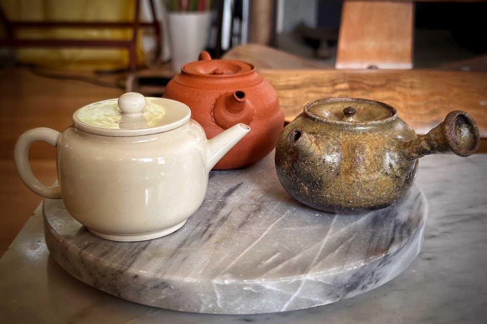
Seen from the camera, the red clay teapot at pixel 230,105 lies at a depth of 60.3 centimetres.
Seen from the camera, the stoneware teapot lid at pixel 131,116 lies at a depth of 51.0 centimetres.
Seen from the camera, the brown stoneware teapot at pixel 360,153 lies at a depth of 52.8 centimetres.
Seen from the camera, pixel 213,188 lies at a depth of 61.1 centimetres.
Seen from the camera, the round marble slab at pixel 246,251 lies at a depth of 51.8 centimetres.
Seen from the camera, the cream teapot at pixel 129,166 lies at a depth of 49.4 centimetres.
